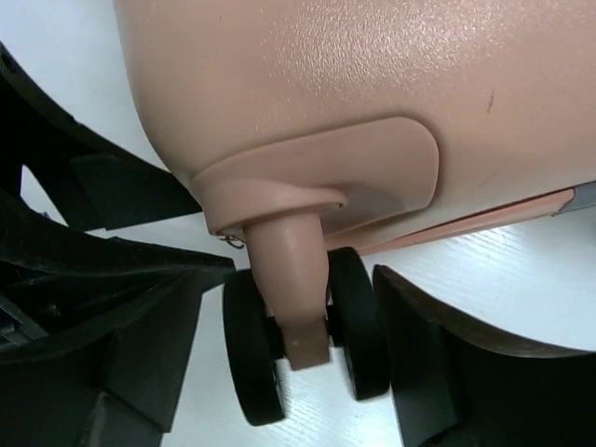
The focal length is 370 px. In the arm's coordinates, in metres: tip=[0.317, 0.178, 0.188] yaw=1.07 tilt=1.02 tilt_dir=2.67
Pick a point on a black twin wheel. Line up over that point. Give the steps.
Black twin wheel: pixel (358, 326)
Spot straight below the gripper: (287, 273)
Error right in the image ≈ 0.025 m
Error up in the image ≈ -0.016 m
Image right, in the arm's axes = (cos(yaw), sin(yaw)) = (cos(1.07), sin(1.07)) = (0.480, 0.877)
Image up, in the arm's axes = (-sin(yaw), cos(yaw)) = (-0.877, 0.480)
Move = error right × image right + error up × image up = 0.025 × (0.480, 0.877) + (-0.016) × (-0.877, 0.480) = (0.026, 0.014) m
Goal = tip + move = (0.317, 0.178) + (0.026, 0.014) = (0.343, 0.192) m
Distance to move = √(0.026² + 0.014²) = 0.030 m
Lined up to begin with (within 0.02 m)? 0.030 ≥ 0.02, so no
